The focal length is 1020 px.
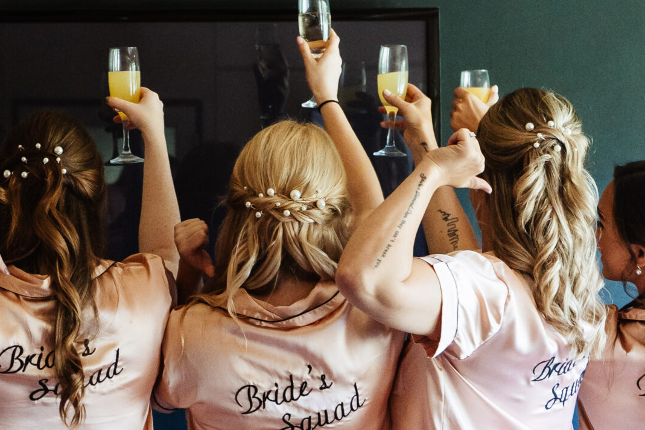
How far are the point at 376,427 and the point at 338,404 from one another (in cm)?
11

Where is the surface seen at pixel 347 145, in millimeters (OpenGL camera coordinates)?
(50, 146, -2162)

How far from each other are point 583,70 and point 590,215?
1156 millimetres

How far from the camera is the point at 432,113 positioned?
2840mm

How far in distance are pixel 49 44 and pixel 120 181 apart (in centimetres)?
42

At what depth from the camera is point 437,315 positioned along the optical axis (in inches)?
68.8

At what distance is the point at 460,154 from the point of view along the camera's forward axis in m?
1.83

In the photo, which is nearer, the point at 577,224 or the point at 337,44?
the point at 577,224

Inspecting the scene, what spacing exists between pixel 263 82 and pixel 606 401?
3.98 feet

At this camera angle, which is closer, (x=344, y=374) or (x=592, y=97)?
(x=344, y=374)

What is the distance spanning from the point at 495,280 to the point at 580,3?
1.44m

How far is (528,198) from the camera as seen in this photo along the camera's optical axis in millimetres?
1926

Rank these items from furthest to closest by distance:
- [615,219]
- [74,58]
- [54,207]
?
[74,58], [615,219], [54,207]

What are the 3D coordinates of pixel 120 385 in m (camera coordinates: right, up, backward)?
(-0.36, -0.31, -1.82)

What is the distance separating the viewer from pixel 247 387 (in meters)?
1.81

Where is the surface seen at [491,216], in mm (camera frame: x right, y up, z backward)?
(317, -2, -2020)

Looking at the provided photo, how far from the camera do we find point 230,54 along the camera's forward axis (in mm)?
2742

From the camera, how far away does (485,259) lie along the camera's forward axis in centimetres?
186

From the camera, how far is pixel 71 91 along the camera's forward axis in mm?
2664

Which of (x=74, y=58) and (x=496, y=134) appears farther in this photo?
(x=74, y=58)

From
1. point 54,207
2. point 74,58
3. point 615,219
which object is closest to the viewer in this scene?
point 54,207

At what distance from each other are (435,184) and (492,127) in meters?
0.26

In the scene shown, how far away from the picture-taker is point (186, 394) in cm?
186
